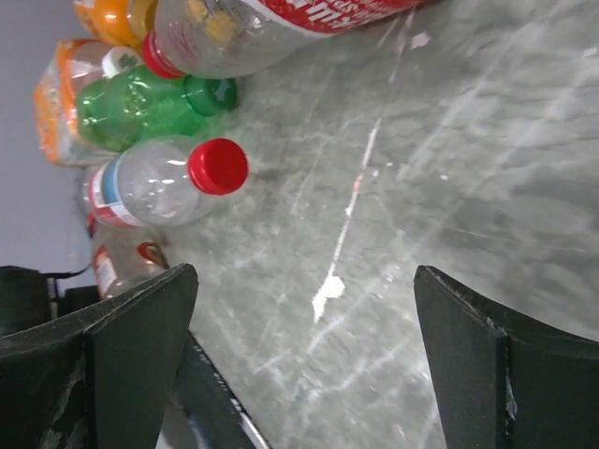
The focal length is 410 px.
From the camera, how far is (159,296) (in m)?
0.12

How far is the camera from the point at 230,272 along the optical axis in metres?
0.30

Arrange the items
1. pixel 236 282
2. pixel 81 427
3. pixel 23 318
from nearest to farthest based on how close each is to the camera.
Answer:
pixel 81 427
pixel 236 282
pixel 23 318

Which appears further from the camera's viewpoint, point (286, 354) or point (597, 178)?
point (286, 354)

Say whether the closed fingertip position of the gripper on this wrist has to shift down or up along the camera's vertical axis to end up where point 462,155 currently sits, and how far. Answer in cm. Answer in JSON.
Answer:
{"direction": "up", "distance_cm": 4.5}

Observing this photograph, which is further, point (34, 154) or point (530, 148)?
point (34, 154)

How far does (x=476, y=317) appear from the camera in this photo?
91 mm

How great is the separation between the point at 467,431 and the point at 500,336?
0.03 metres

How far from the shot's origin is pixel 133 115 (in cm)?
30.9

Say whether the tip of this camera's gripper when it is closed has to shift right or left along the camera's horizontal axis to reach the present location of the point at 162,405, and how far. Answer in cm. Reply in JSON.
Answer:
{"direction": "left", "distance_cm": 4.2}

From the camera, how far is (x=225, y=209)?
0.30 metres

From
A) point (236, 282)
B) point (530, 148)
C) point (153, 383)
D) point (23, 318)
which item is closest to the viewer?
point (153, 383)

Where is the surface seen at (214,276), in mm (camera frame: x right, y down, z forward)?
(-65, 40, 318)

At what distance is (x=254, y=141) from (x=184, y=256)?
14.0 cm

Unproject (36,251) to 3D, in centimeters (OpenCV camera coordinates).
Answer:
(-40.1, 4.0, 63.7)

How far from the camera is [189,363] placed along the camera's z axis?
352 mm

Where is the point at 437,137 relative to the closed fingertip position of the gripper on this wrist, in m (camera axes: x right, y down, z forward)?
(0.055, -0.054, 0.017)

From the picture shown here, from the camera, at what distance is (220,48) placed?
199 millimetres

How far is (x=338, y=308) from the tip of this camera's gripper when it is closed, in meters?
0.07

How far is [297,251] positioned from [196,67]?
11.8cm

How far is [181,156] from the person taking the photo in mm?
286

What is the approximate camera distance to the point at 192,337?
35.2cm

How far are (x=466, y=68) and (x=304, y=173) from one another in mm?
104

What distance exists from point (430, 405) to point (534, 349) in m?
0.12

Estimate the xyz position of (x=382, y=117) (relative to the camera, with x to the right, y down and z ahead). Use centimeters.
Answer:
(3.9, -5.0, 18.8)

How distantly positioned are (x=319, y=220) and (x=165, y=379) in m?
0.12

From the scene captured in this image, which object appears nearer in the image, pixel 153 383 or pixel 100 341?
pixel 100 341
